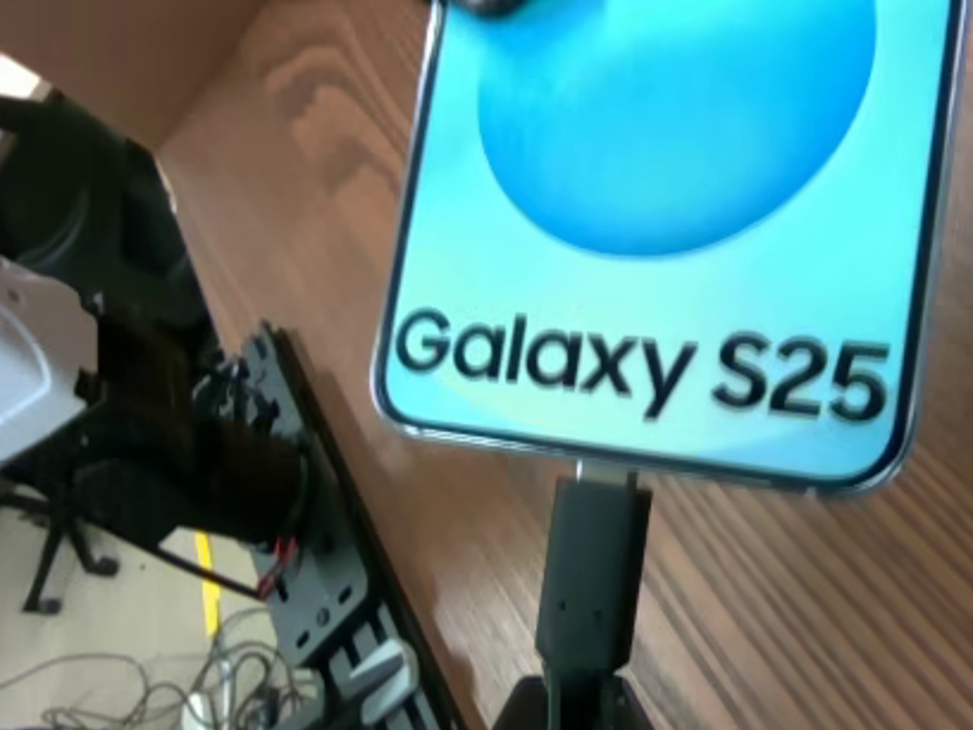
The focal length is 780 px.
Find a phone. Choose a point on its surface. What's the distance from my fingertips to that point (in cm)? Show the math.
Where the fingertips would meet: at (575, 711), depth ≈ 9.5 cm
Phone: at (683, 153), depth ≈ 9.3 cm
Ahead = object depth − fingertip depth = 9.3 − 9.5 = -0.2 cm
Right of the fingertips ≈ 1.3 cm
Down from the fingertips ≈ -6.8 cm
Distance = √(ahead² + right² + down²) = √((-0.2)² + 1.3² + (-6.8)²) = 6.9 cm
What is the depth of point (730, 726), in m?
0.284
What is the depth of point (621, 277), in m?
0.094
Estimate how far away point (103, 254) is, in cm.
143.2
